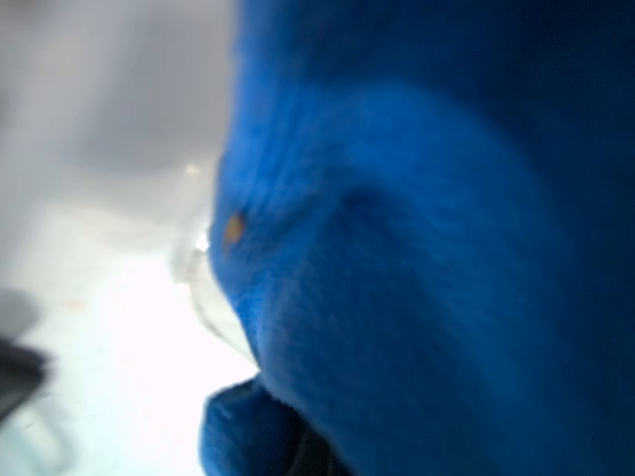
Operator: If you stretched a string from the point at (x=145, y=172) straight to the point at (x=107, y=96), how long would it be in cm?
Robot: Measured point to point, the point at (x=145, y=172) and the point at (x=107, y=96) are 2.0cm apart.
Operator: For this image, is the camera closer to the point at (x=70, y=419) or not, when compared with the point at (x=138, y=19)? (yes/no)
Robot: No.
Operator: What's the distance to the point at (x=72, y=256) from the camera position in cm?
Robot: The depth of the point at (x=72, y=256) is 10.0cm.
Operator: Find the depth of the point at (x=107, y=96). Report lengths in cm.
Robot: In this image, the depth of the point at (x=107, y=96) is roughly 7.7cm.
Operator: What is the distance between the camera and the point at (x=145, y=172) in cm?
Robot: Relative to the camera, the point at (x=145, y=172) sits at a depth of 8.4cm.
Operator: Estimate how far from the lens the point at (x=168, y=233) is. Report lengths in cm.
Robot: The point at (x=168, y=233) lies at roughly 9.2cm from the camera.
Operator: I'd like to know the distance between the point at (x=138, y=19) and the point at (x=70, y=419). Report lengths in cm.
Robot: A straight line from the point at (x=138, y=19) to the point at (x=70, y=419) would be 17.0cm long.
